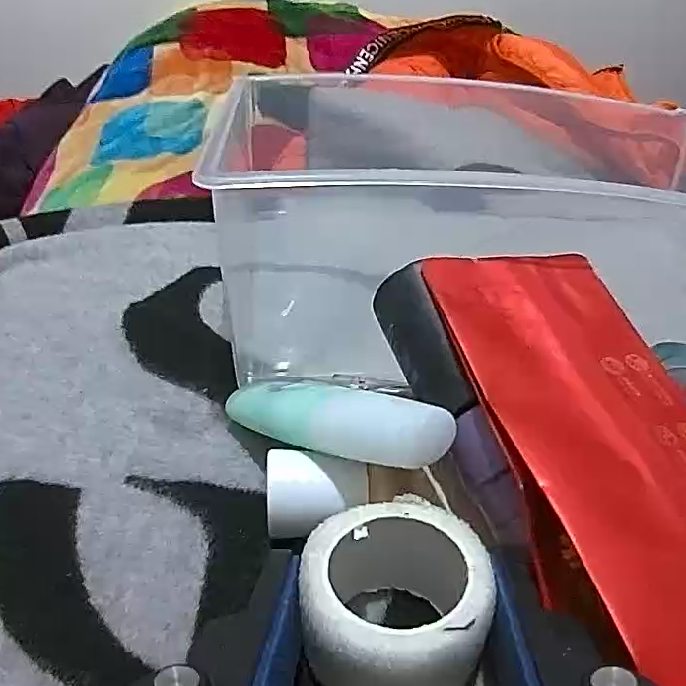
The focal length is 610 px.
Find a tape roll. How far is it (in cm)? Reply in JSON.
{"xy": [405, 545], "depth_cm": 12.1}
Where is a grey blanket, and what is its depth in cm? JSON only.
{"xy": [33, 532], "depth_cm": 13.5}
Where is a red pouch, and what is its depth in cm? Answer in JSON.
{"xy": [624, 474], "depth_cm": 10.5}
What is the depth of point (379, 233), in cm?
15.7
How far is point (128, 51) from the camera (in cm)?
67.8
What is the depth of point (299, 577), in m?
0.107
